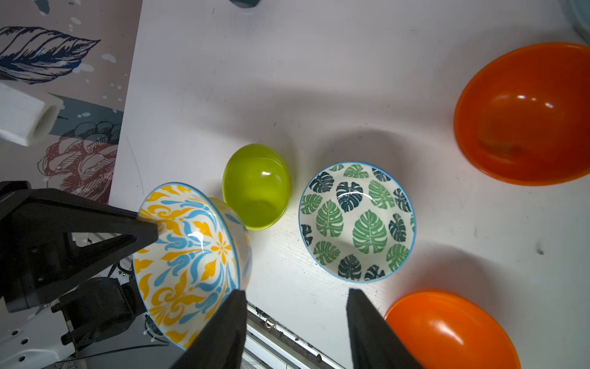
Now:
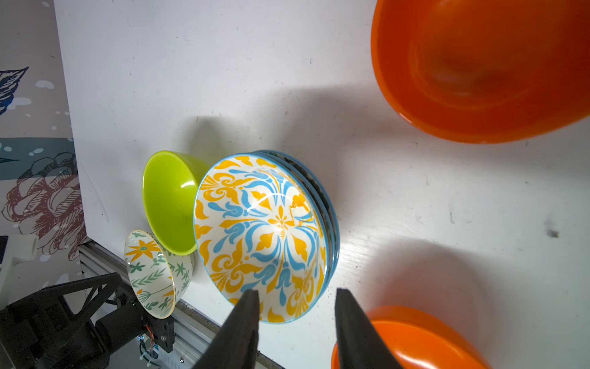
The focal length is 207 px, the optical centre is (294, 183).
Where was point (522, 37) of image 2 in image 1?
[534, 128]
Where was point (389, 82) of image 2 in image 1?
[459, 136]
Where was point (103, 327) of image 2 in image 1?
[131, 291]
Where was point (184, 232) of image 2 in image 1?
[250, 213]
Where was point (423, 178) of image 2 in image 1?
[459, 203]
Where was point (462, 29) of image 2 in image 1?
[499, 114]
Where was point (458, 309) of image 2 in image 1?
[471, 300]
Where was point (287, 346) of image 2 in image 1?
[318, 326]
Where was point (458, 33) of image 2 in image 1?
[496, 116]
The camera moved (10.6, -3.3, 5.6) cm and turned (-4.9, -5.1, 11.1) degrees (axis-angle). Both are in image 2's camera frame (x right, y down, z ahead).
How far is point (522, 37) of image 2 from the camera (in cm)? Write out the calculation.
In image 1: (534, 128)
Lens distortion: small, but non-square pixels can throw off triangulation
Depth by eye ≈ 12.4 cm
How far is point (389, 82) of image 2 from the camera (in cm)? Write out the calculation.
In image 1: (459, 136)
Lens distortion: small, but non-square pixels can throw off triangulation
Depth by eye ≈ 12.2 cm
